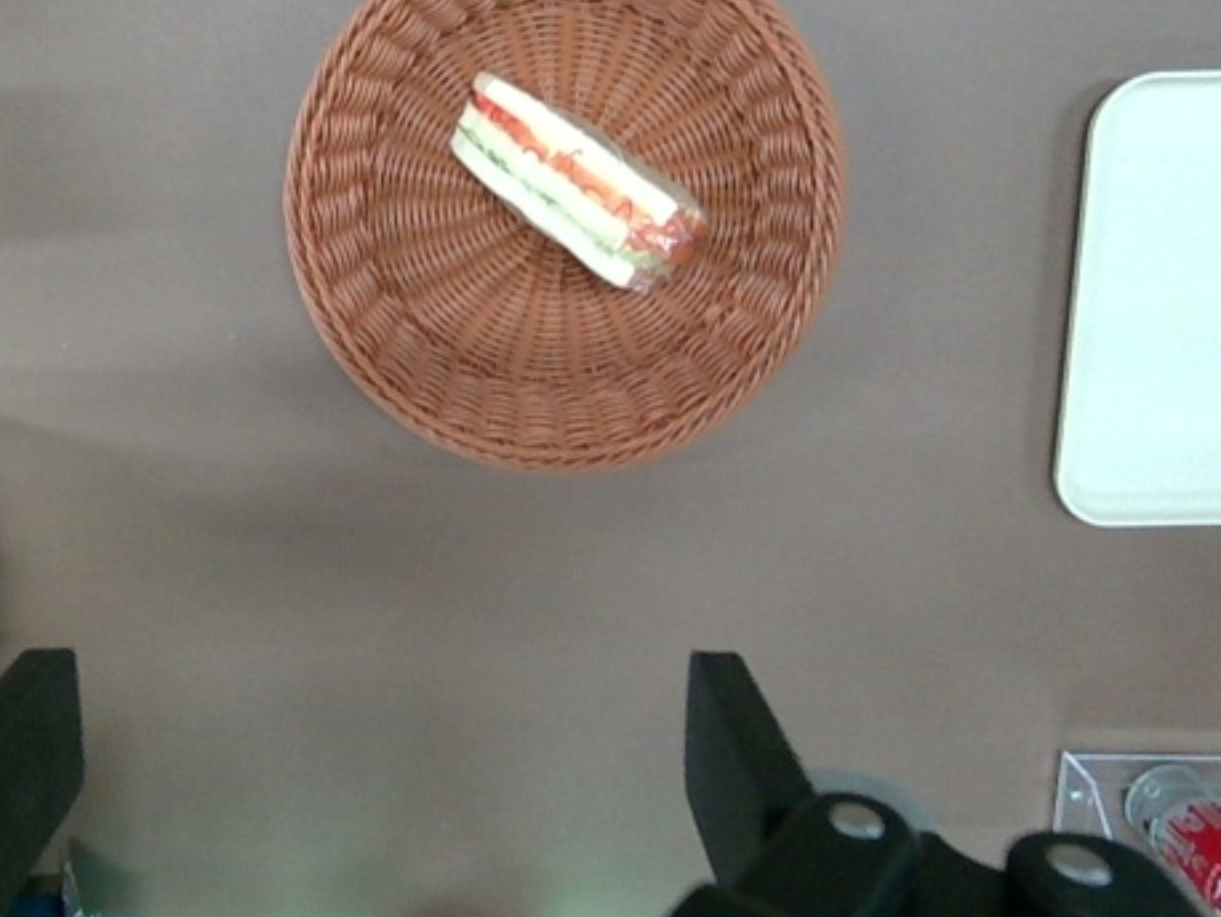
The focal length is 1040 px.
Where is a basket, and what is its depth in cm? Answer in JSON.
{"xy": [457, 315], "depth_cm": 60.1}
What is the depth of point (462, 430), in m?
0.58
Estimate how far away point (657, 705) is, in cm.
66.3
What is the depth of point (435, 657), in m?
0.66
